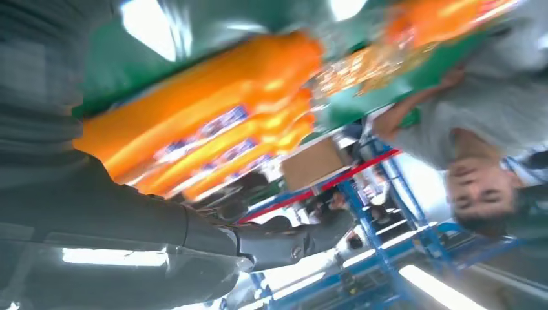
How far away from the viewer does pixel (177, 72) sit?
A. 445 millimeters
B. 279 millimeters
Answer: B. 279 millimeters
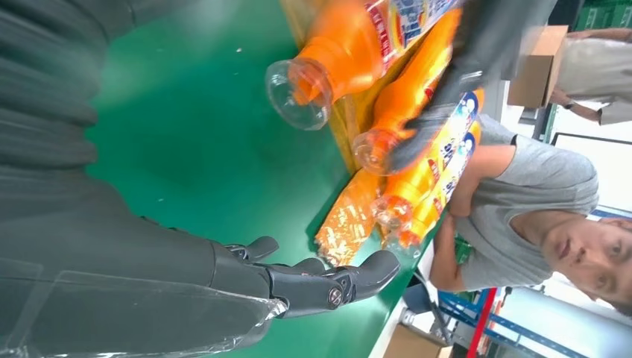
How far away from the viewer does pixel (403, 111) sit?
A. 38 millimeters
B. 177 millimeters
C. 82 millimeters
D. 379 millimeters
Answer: D. 379 millimeters
